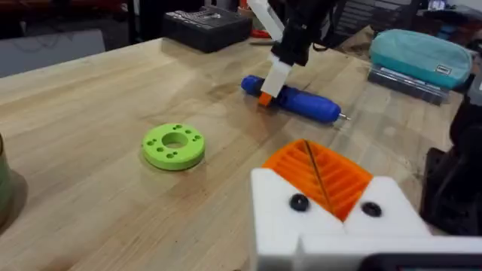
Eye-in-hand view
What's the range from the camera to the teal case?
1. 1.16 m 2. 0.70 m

2. 0.70 m

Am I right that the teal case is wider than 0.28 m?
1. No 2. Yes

1. No

